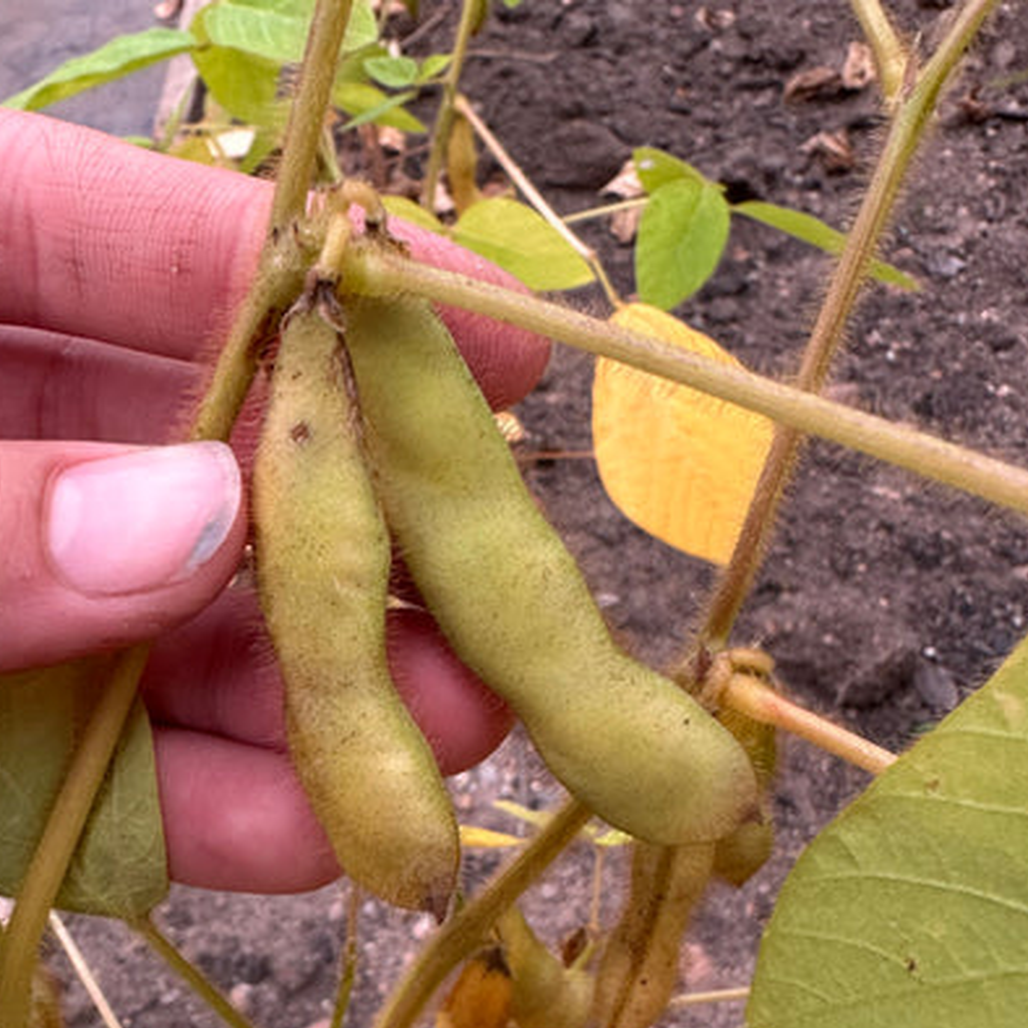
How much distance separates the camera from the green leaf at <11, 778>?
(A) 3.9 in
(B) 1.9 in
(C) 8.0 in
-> (C) 8.0 in
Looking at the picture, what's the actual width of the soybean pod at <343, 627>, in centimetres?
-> 0.9 cm
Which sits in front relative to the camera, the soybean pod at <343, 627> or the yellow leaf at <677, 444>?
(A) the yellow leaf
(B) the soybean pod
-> (B) the soybean pod
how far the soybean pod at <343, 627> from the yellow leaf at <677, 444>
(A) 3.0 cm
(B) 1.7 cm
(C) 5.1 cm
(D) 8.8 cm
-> (D) 8.8 cm
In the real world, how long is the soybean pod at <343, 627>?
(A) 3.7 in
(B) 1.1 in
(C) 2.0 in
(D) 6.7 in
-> (C) 2.0 in
